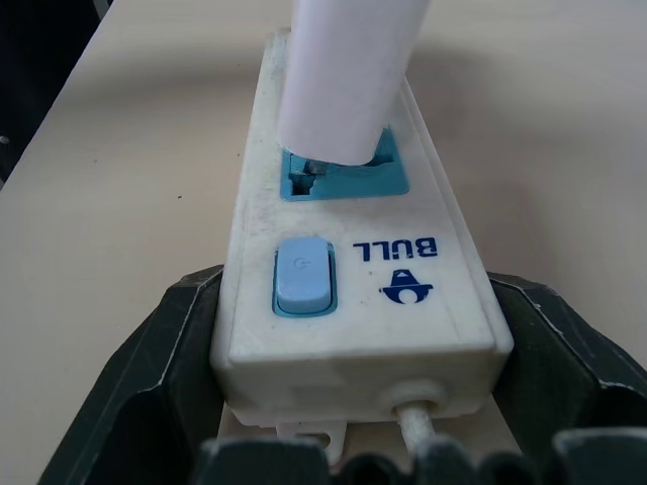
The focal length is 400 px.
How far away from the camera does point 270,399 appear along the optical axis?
0.076m

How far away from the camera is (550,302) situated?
6.9cm

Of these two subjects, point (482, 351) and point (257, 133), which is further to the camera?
point (257, 133)

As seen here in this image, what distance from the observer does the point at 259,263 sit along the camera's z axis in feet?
0.267

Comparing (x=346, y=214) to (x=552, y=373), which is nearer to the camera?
(x=552, y=373)

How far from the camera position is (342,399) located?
0.249 ft

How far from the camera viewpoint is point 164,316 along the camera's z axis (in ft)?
0.218

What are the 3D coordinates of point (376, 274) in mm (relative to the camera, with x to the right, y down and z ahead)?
(12, 6, 79)

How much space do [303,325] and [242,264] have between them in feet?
0.062

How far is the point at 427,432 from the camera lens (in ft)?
0.234

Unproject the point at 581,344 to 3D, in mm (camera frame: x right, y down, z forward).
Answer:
(41, 16, 61)

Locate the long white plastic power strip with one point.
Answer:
(354,282)

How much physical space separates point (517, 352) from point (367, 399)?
0.094 feet

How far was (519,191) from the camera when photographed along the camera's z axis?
0.132 metres

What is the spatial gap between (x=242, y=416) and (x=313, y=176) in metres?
0.055

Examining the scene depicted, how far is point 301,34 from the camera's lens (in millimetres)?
65
